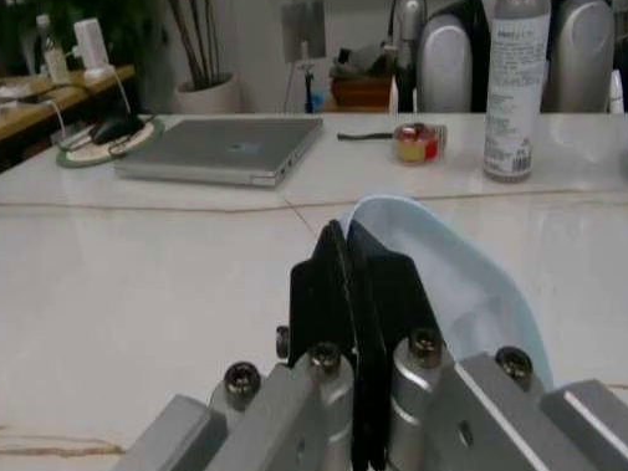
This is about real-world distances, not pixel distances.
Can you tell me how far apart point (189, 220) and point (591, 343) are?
43.9cm

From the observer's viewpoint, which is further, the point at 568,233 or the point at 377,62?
the point at 377,62

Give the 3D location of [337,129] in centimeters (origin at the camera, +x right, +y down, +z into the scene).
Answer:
(4.0, -13.6, 69.7)

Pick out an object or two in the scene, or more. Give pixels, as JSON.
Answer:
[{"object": "floppy pale-blue mask", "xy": [460, 271]}]

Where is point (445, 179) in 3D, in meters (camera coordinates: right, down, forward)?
(0.166, -0.053, 0.514)

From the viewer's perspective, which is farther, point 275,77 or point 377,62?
point 275,77

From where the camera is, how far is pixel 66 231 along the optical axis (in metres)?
0.55

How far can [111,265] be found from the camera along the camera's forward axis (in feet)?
1.55

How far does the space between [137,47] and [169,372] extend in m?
2.76

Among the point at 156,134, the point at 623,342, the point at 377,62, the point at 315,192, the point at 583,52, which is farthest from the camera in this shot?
the point at 377,62

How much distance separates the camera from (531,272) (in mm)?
366

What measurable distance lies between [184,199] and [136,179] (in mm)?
140

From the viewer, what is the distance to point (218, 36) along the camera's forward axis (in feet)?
8.72

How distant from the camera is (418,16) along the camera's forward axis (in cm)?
80.3

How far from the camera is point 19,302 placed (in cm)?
43.8

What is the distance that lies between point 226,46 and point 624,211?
2621 millimetres

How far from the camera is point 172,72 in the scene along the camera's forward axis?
286.7 cm

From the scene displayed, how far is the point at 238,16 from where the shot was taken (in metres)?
2.58
